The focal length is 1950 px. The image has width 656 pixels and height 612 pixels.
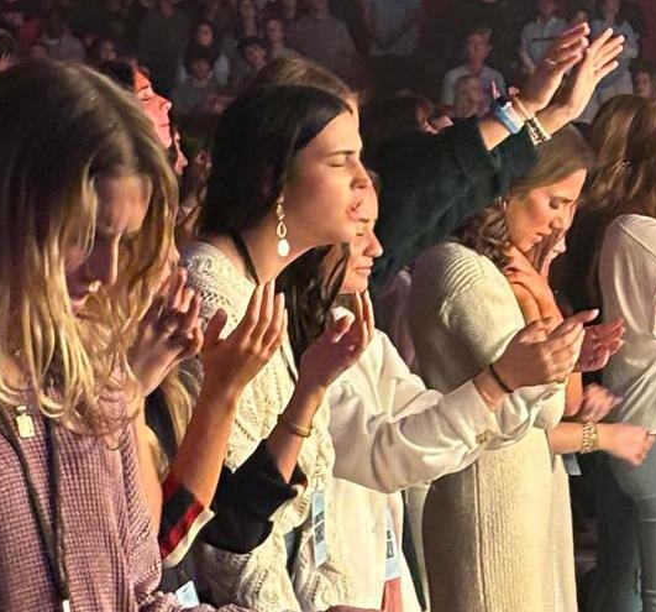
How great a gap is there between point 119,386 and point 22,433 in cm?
18

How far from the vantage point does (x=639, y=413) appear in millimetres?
4621

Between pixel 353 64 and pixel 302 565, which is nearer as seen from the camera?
pixel 302 565

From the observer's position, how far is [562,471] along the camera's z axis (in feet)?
13.3

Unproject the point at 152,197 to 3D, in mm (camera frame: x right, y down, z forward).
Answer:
(-176, -109, 1960)

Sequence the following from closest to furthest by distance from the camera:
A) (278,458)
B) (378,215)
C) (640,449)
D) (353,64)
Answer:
1. (278,458)
2. (378,215)
3. (640,449)
4. (353,64)

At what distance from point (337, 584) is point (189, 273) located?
51cm

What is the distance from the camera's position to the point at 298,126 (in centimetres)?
295

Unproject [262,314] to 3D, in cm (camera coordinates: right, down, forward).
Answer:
(-8, 1, 242)

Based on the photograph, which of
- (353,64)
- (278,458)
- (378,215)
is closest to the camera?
(278,458)

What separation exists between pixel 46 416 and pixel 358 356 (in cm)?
81

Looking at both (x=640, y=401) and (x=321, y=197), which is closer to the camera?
(x=321, y=197)

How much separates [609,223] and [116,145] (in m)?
2.94

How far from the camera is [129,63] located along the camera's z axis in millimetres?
4067

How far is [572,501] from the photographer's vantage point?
19.8 feet

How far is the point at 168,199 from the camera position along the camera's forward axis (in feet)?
6.49

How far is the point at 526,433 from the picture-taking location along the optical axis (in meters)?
3.68

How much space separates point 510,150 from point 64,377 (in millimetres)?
1896

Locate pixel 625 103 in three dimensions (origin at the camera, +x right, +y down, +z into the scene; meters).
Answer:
(0.74, -0.50, 4.84)

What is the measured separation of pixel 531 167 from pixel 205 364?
1.48 metres

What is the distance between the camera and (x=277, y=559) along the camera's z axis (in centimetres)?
275

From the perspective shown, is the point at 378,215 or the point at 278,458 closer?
the point at 278,458

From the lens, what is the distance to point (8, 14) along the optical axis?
30.8 feet
